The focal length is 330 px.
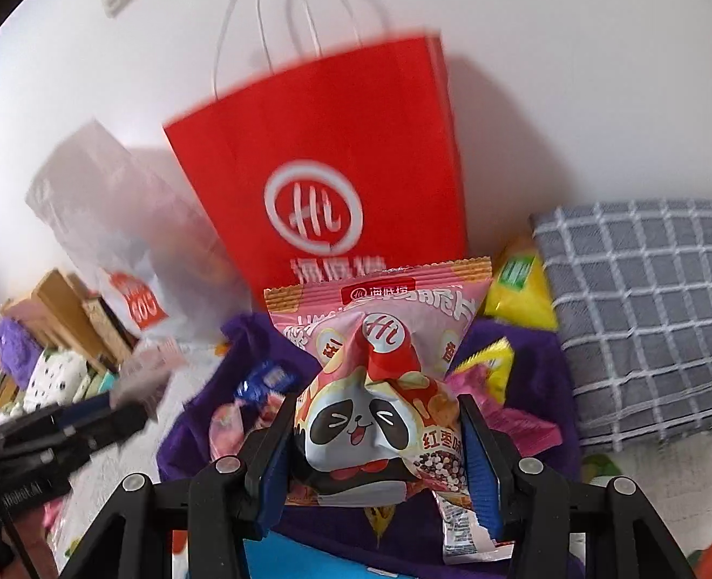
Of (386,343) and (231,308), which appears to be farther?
(231,308)

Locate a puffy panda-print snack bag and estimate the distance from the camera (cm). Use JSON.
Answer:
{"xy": [373, 424], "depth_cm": 8.8}

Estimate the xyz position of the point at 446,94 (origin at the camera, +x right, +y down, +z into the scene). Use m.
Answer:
(0.057, -0.131, 0.189)

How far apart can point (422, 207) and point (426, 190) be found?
0.014 metres

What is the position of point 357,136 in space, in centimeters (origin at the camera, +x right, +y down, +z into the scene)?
(-0.1, -10.3, 20.7)

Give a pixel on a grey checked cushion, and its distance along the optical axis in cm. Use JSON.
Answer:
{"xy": [665, 316], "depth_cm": 20.2}

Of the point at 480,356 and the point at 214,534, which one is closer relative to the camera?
the point at 214,534

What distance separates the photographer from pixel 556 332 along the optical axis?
0.244m

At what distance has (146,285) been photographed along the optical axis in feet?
1.085

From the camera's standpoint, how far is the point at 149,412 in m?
0.147

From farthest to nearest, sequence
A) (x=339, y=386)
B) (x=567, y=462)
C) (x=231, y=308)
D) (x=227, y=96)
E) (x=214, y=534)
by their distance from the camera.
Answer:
(x=231, y=308), (x=227, y=96), (x=567, y=462), (x=339, y=386), (x=214, y=534)

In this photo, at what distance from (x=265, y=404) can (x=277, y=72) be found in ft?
0.907

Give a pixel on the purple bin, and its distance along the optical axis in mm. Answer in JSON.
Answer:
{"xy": [524, 381], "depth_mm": 239}

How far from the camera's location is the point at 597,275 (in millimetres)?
241

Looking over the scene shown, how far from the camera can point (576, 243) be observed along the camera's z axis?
257 millimetres

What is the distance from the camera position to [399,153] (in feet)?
0.682

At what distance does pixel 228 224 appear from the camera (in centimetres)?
29.2

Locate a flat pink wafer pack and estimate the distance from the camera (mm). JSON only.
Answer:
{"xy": [373, 300], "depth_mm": 102}

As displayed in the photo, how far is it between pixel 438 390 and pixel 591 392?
7.28 inches

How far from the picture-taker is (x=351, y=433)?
3.35 inches

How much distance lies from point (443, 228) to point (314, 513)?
0.243 meters
